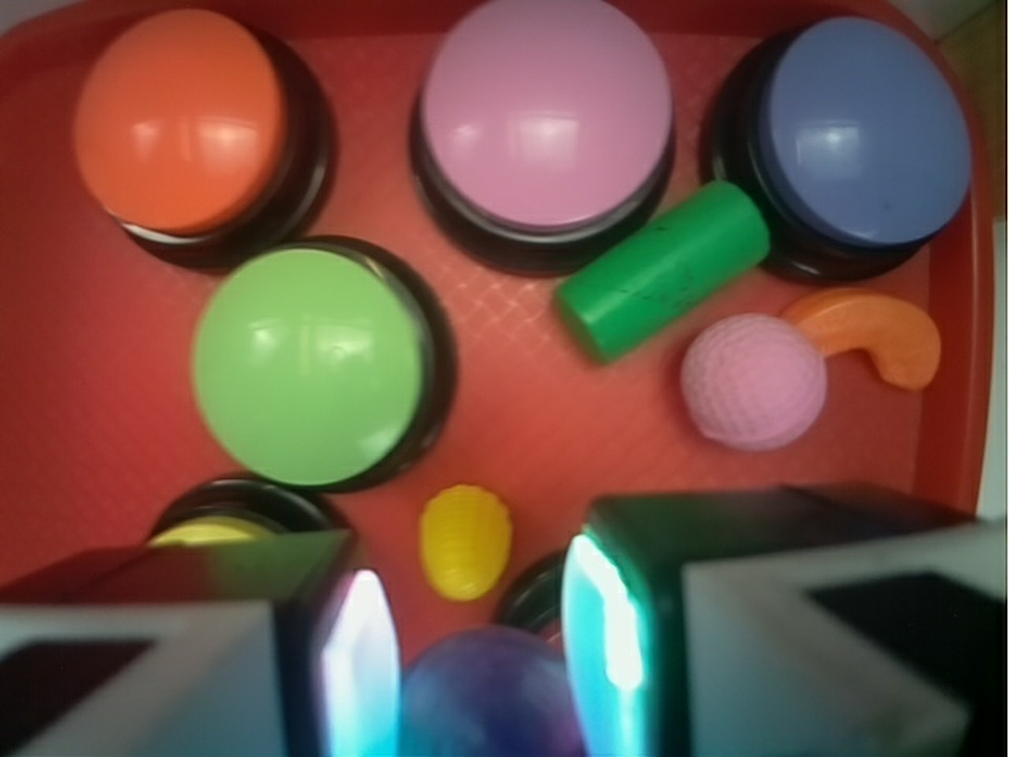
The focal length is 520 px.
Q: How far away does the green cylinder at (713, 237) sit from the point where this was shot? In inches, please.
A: The camera is 5.8in from the green cylinder at (713, 237).
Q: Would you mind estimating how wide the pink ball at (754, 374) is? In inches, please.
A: I'd say 1.6in.
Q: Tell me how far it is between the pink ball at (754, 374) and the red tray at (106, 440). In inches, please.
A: 9.2in
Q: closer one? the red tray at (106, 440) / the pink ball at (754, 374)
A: The pink ball is in front.
